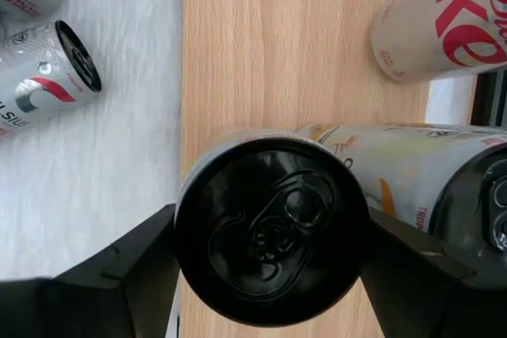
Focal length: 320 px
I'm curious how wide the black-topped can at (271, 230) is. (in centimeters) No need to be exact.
6
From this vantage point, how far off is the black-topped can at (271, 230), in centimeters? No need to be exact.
9
